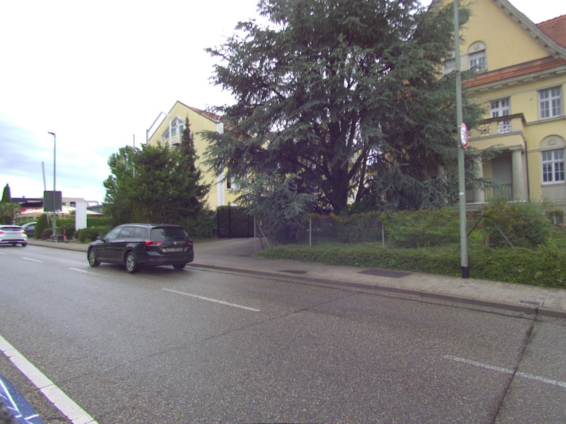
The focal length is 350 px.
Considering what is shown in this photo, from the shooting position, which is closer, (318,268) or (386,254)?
(386,254)

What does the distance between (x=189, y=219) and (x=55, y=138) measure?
16.8m

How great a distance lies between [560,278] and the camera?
7.47m

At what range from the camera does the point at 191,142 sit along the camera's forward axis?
23.7m

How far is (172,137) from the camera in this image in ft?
133

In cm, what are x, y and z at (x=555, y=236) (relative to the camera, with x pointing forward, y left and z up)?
(926, -714, -62)

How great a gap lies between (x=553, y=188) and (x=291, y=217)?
50.1ft

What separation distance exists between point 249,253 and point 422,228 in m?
7.45

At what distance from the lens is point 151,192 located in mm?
19695

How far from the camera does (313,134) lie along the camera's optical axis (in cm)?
1176

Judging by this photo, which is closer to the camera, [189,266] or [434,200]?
[189,266]

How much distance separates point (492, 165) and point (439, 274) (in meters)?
14.4

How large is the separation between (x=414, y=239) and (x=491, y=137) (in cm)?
1084

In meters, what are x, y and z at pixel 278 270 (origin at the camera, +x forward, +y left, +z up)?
(10.89, 0.13, -1.75)

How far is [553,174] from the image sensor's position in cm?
1865

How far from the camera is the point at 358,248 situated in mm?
11839

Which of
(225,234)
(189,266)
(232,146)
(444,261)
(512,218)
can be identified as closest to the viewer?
(512,218)

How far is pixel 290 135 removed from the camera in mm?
12013

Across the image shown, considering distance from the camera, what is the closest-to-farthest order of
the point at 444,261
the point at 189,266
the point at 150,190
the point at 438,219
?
the point at 444,261 → the point at 189,266 → the point at 438,219 → the point at 150,190

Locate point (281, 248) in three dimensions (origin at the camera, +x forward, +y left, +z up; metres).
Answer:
(14.07, 0.06, -1.40)

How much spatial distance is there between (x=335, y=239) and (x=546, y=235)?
7.79m

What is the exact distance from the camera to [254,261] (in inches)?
510

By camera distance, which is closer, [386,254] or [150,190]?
[386,254]
